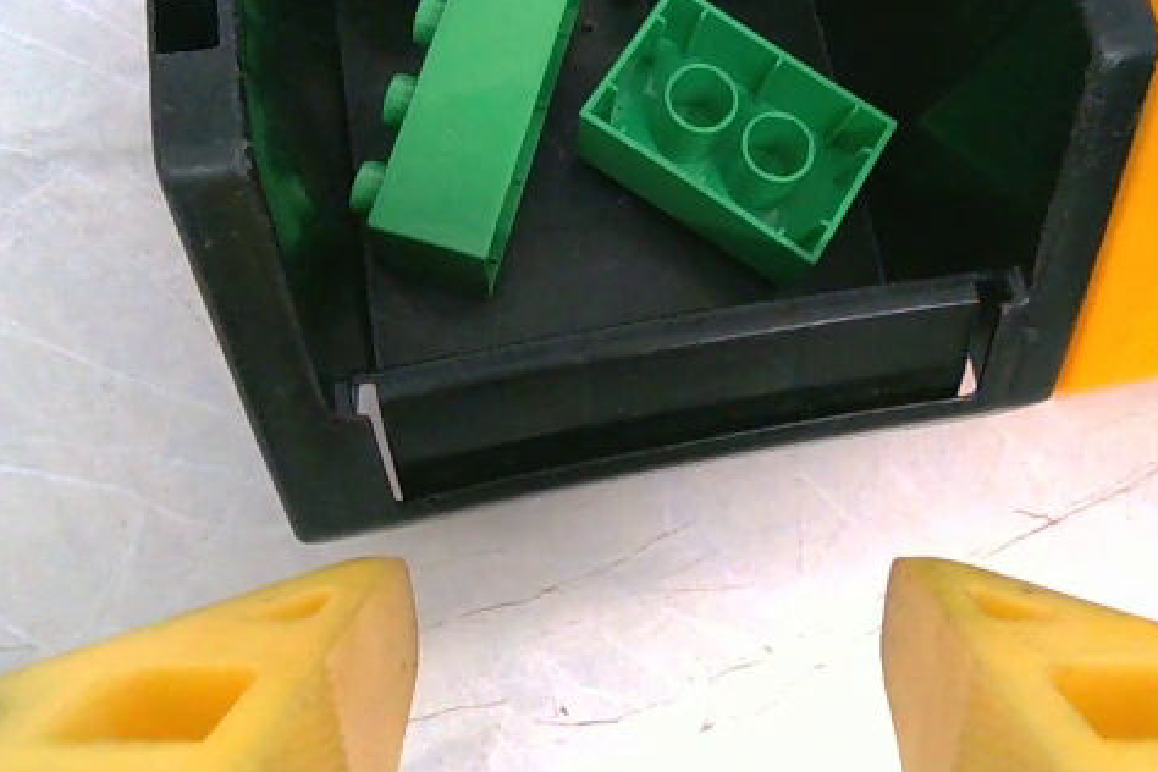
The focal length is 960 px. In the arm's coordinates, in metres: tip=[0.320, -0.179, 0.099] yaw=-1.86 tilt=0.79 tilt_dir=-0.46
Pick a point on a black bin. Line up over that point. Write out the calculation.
Black bin: pixel (658, 406)
Going straight down, the gripper lands at: (571, 593)
Error right in the image ≈ 0.009 m
Error up in the image ≈ 0.027 m
Image right, in the arm's axes = (cos(yaw), sin(yaw)) = (cos(-1.86), sin(-1.86)) = (-0.285, -0.958)
Image up, in the arm's axes = (-sin(yaw), cos(yaw)) = (0.958, -0.285)
Move = error right * image right + error up * image up = 0.009 * (-0.285, -0.958) + 0.027 * (0.958, -0.285) = (0.023, -0.016) m
Target = tip + move = (0.320, -0.179) + (0.023, -0.016) = (0.343, -0.195) m
Length of the move = sqrt(0.023^2 + (-0.016)^2) = 0.028 m
Lined up before moving (within 0.02 m)? 0.028 >= 0.02, so no
